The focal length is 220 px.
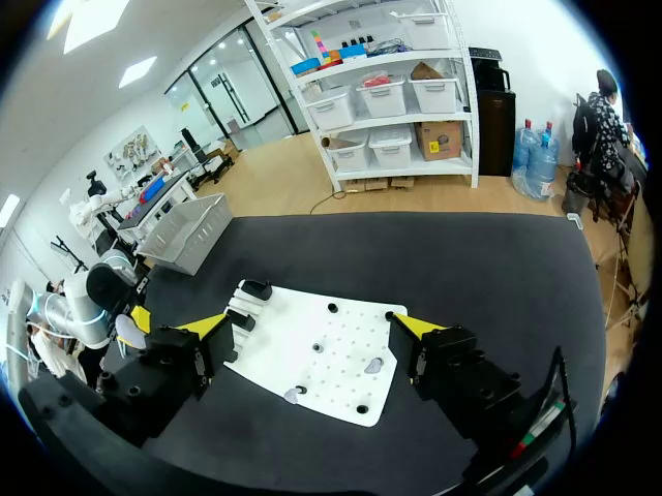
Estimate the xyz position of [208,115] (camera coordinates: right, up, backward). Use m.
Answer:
(-2.317, 2.666, -3.637)

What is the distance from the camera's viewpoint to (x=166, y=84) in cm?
303.0

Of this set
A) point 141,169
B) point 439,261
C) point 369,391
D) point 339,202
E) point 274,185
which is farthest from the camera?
point 141,169

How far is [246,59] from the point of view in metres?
2.589

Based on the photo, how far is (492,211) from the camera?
1.114m

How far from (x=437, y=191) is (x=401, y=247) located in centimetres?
138.8

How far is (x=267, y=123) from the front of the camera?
356.6 cm

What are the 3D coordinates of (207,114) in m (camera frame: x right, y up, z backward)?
(-2.341, 2.691, -3.623)

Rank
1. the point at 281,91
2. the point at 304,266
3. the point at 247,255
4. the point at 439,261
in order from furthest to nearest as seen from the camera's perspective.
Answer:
the point at 281,91, the point at 247,255, the point at 304,266, the point at 439,261

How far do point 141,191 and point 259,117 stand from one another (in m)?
2.807

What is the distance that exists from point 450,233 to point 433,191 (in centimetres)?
135.6

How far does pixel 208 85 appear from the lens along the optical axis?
3084 mm

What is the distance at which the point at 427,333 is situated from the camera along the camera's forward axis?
7.3 cm

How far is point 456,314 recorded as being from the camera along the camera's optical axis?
0.224 meters

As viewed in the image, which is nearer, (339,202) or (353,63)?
(353,63)

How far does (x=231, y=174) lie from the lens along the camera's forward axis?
11.071 ft

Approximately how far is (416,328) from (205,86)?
4.923m

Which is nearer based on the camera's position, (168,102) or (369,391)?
(369,391)

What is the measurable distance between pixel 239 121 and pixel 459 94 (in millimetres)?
3860

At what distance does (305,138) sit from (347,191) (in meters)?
1.813

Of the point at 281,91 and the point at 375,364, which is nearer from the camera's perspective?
the point at 375,364

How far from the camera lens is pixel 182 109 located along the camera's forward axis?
11.726ft

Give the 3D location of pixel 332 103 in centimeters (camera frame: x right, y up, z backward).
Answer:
(9.0, 86.9, -118.6)
